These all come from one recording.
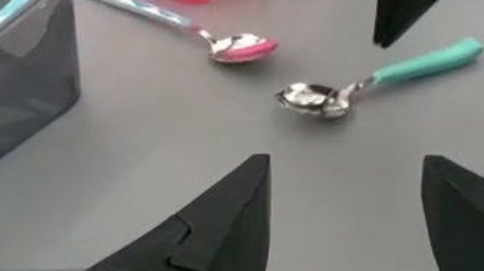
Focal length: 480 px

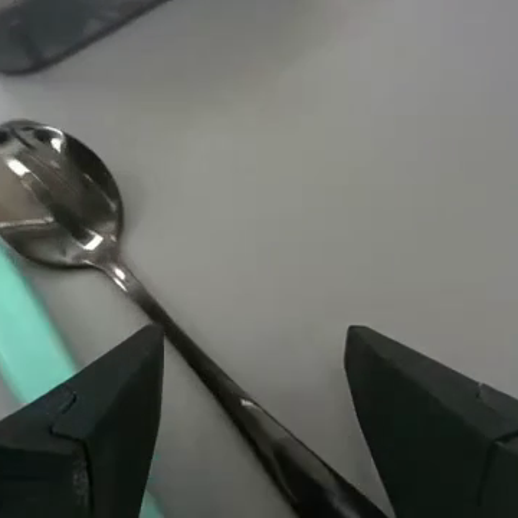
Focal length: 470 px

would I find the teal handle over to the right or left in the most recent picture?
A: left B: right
A
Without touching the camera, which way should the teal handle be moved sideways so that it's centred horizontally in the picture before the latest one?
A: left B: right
A
